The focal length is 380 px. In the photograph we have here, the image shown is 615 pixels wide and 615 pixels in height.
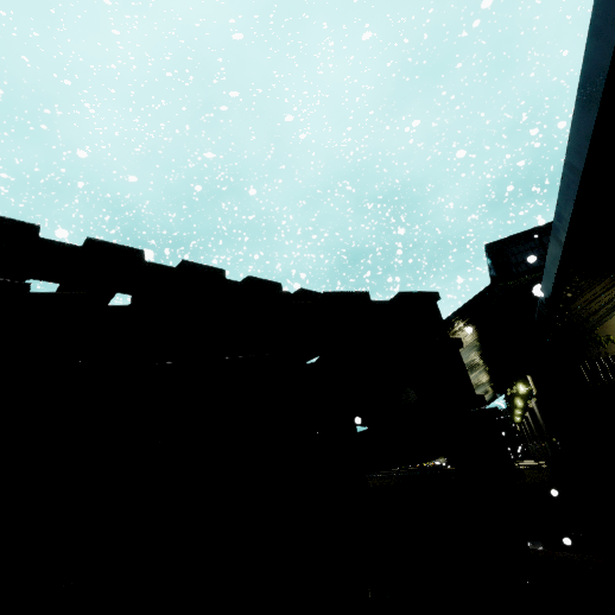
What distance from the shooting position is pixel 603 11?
1803 mm

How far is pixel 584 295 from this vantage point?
18.9 feet

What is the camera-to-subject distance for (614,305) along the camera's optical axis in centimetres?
828

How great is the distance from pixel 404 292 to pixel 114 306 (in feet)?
3.12

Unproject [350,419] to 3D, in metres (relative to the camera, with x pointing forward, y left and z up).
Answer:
(2.02, -0.22, -0.58)

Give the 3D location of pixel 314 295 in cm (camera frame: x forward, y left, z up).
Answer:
(176, -3, 6)

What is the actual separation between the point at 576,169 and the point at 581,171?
0.05 metres

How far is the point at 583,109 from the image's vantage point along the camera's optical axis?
2.35 m

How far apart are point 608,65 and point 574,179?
1.09m

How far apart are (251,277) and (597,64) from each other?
2.24 metres

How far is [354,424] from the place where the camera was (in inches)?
79.3

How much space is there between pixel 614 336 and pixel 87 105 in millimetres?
12947

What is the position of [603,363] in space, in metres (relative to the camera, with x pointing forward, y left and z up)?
(9.51, -7.19, -1.34)

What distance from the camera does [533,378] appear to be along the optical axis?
32.4ft

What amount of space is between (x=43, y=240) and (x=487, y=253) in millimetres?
15633

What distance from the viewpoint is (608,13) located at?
70.5 inches

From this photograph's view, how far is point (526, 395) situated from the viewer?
15.3 metres

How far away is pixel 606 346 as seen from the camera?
9.57m
